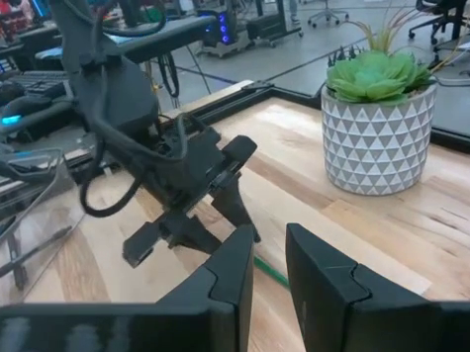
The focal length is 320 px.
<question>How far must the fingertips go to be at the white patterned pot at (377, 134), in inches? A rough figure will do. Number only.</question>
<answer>12</answer>
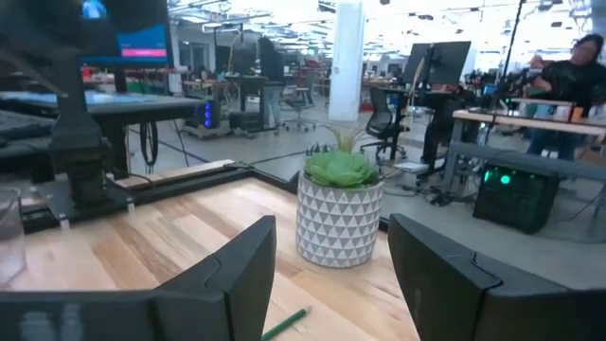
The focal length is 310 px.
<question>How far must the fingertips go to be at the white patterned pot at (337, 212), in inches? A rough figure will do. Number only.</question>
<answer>13</answer>
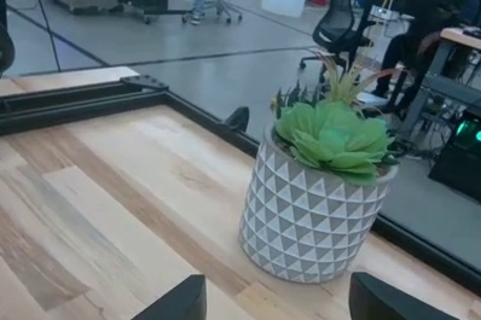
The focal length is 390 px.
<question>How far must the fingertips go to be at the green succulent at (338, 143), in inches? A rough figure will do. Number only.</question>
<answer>10</answer>
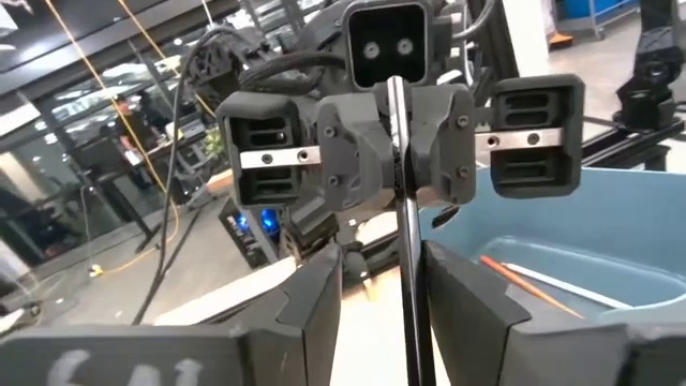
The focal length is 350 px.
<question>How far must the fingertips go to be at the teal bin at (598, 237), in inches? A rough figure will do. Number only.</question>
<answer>17</answer>
